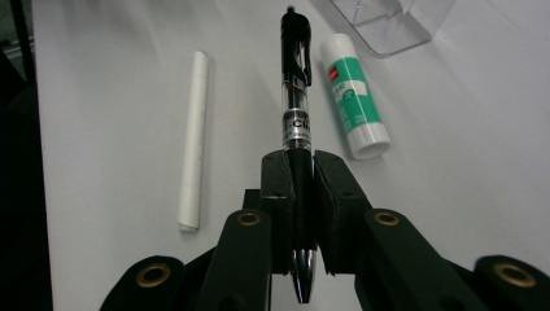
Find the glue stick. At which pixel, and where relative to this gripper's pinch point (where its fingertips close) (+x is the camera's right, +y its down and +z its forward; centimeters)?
(353, 97), offset (4.4, -4.5, 7.8)

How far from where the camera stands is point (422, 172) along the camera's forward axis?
0.191 metres

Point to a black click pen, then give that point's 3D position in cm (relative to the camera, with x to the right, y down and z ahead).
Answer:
(296, 97), at (0.9, -2.2, 11.0)

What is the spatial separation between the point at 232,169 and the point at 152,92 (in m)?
0.096

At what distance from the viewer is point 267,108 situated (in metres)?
0.216

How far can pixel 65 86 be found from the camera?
22.8cm

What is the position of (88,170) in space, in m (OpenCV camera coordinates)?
(-0.129, 0.011, 0.194)

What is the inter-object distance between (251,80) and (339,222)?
0.178m

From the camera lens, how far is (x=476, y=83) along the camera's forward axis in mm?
225

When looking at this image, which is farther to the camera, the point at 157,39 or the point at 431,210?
the point at 157,39

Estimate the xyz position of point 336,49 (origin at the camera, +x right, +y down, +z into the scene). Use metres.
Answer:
(0.046, -0.078, 0.210)

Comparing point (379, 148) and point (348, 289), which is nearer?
point (348, 289)

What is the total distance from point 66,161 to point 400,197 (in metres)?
0.230

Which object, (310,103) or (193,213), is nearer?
(193,213)

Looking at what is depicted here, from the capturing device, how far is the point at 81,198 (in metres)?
0.185

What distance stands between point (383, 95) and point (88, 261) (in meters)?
0.231

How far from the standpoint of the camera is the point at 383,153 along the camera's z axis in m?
0.198

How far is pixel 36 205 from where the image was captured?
9.17 inches

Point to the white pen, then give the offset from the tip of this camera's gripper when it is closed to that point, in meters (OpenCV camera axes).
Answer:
[193, 138], offset (-0.064, -0.018, 0.080)

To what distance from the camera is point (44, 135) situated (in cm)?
20.7
